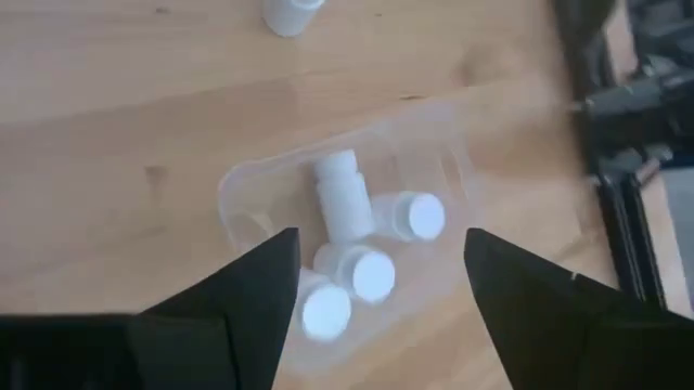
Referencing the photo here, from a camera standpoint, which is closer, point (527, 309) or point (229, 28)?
point (527, 309)

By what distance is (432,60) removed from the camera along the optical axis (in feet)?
1.292

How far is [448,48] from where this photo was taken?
407mm

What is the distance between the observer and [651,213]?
0.573m

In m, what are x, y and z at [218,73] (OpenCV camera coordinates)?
(-0.106, -0.099, 0.289)

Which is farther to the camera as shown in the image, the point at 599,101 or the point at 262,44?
the point at 599,101

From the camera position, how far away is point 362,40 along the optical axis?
35.5 centimetres

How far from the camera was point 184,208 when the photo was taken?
0.270 meters

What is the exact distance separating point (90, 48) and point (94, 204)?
0.372 ft

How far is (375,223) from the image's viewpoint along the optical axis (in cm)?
30.6

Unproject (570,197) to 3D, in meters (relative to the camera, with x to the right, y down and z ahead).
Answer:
(0.316, 0.008, 0.489)

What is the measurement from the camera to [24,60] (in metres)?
0.234

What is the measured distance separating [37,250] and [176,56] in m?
0.169

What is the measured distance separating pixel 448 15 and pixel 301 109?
22.8cm

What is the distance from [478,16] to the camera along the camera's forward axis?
0.434 metres

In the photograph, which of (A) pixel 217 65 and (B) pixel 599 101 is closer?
(A) pixel 217 65

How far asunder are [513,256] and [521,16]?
0.505 meters

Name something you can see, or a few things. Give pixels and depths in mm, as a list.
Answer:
- basket [233,185]: 288 mm
